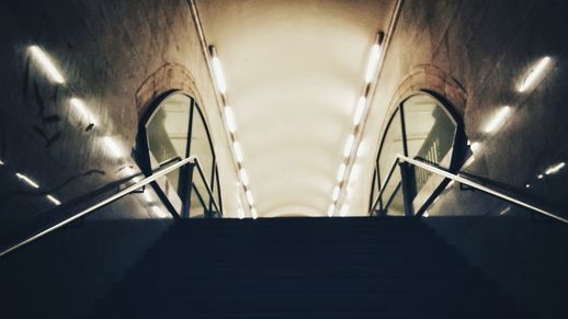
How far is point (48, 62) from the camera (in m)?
2.841
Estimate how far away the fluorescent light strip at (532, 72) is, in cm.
333.6
